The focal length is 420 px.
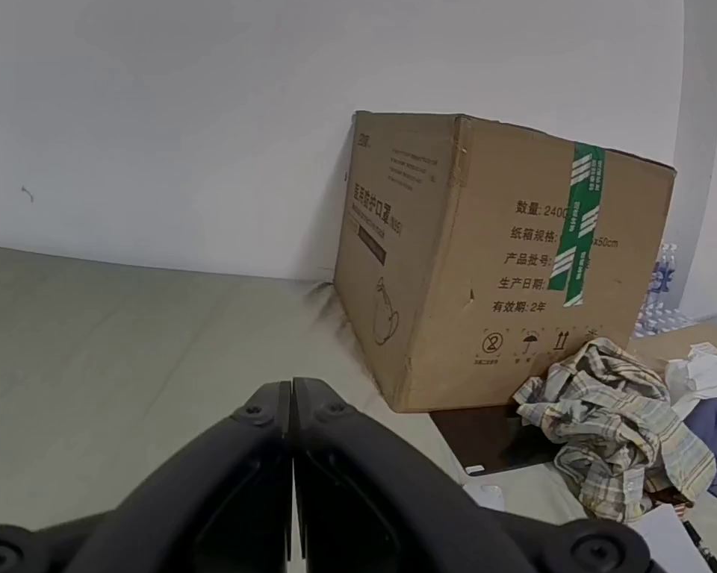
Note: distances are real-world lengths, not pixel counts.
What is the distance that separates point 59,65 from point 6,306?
2.172 ft

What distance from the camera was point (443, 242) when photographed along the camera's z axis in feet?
2.05

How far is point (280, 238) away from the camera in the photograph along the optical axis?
1.18 meters

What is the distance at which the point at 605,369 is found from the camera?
72.2 centimetres

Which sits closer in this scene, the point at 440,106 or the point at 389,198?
the point at 389,198

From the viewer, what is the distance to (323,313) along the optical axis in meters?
1.05

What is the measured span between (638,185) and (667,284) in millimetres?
990

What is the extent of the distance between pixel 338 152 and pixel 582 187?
2.229 ft

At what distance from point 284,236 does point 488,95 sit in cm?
74.2

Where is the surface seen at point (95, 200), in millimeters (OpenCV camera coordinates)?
(-725, -215, 1002)

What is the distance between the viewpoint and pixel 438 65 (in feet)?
3.58

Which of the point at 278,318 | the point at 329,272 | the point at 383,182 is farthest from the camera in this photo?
the point at 329,272

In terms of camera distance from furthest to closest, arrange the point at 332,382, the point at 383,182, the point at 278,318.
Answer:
the point at 278,318
the point at 383,182
the point at 332,382

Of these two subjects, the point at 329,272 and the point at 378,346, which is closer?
the point at 378,346

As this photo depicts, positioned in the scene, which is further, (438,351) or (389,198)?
(389,198)

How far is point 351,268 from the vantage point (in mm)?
1082

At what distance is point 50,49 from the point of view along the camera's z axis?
31.59 inches

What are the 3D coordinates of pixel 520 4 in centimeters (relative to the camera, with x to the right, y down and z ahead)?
(54.2, -83.7, 106.5)

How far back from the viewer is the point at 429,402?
743 mm

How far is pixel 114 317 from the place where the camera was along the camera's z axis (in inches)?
31.65

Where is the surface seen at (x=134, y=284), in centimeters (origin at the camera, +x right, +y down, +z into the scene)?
(-55.4, 1.2, 96.6)

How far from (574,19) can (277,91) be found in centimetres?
103.7

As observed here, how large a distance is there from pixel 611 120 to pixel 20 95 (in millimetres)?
1941
